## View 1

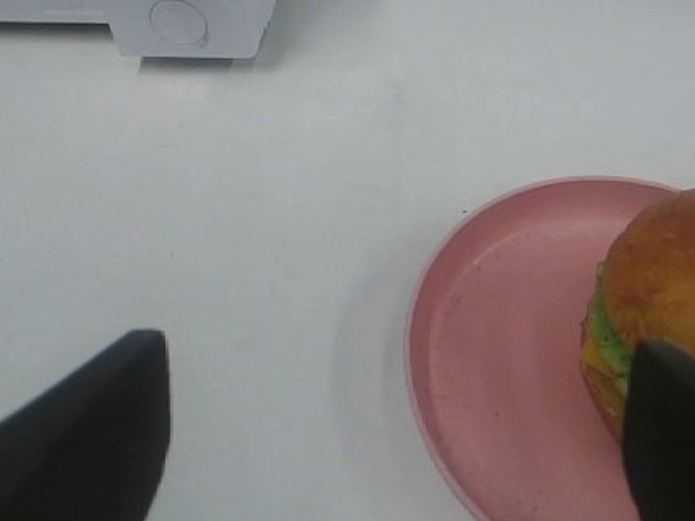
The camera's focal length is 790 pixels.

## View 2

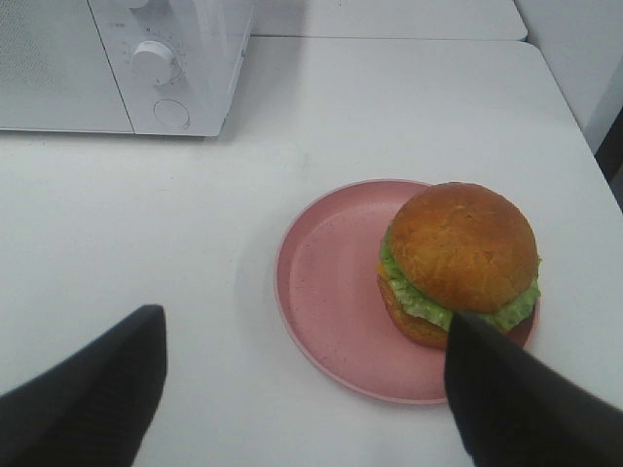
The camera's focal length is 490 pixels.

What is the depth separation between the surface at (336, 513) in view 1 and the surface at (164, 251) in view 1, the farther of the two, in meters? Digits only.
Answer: 0.091
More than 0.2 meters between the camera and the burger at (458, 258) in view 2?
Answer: yes
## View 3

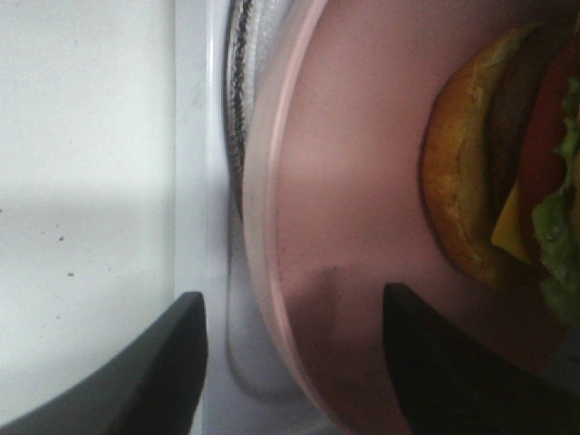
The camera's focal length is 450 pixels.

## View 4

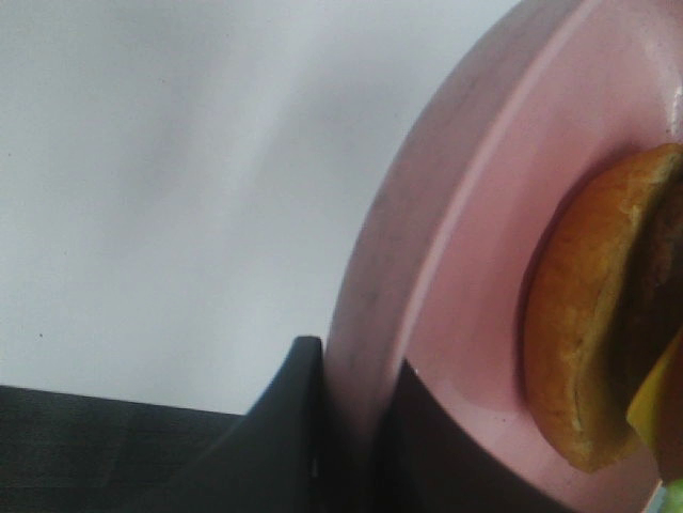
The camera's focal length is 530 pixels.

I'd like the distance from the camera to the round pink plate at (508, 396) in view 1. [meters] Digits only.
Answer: 0.374
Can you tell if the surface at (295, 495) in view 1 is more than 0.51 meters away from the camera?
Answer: no
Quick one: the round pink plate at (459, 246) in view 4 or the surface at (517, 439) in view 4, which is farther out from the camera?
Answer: surface at (517, 439) in view 4
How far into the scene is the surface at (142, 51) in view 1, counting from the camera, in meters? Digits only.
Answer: 0.519
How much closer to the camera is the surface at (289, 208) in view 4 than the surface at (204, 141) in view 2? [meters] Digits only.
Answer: 0.241
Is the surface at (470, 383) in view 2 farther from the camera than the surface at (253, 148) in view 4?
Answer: no
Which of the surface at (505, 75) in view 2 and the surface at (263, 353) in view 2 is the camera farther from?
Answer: surface at (505, 75) in view 2
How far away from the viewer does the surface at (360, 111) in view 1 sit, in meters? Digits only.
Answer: 0.496
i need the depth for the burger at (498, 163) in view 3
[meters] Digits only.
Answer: 0.169
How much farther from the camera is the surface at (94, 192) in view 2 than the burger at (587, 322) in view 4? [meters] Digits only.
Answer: 0.346
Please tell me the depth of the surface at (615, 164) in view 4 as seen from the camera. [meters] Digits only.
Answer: 0.156
